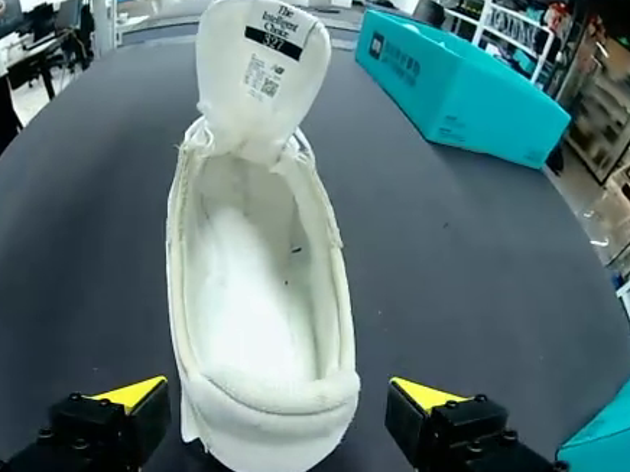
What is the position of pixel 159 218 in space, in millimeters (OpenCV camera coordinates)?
(-131, -18, 234)

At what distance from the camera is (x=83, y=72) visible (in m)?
0.49

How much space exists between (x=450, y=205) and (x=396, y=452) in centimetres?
25.7

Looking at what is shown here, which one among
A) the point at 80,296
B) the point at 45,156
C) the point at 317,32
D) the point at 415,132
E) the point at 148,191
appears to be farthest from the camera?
the point at 415,132

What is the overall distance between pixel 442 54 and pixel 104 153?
0.45 m

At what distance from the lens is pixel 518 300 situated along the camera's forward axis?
0.25 metres

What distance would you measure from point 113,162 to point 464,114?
454 millimetres

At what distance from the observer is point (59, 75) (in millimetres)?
2206

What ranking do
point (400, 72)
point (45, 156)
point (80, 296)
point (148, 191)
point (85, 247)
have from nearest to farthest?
1. point (80, 296)
2. point (85, 247)
3. point (148, 191)
4. point (45, 156)
5. point (400, 72)

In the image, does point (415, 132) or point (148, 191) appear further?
point (415, 132)

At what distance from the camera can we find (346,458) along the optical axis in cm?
14.5

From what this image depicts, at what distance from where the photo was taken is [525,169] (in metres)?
0.46

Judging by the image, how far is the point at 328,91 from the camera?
0.46 m

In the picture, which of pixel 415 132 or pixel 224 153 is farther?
pixel 415 132

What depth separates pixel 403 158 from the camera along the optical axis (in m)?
0.36

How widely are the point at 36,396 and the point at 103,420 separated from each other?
160 mm

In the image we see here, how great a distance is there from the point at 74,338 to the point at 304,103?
0.696 ft

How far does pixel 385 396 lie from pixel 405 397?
0.323 ft

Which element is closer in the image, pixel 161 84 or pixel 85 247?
pixel 85 247

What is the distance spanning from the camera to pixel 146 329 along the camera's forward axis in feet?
0.56

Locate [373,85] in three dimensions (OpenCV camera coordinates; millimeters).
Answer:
(116, -287, 523)

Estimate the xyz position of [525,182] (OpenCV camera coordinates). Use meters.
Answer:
(0.357, -0.101, 0.421)

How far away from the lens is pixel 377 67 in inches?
20.74
